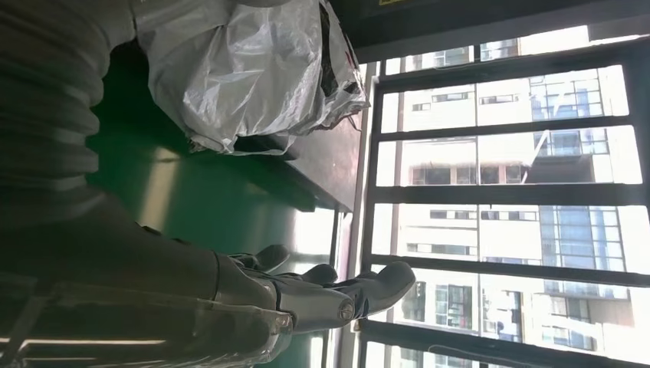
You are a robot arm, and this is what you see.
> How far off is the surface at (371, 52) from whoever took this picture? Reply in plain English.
508 mm.
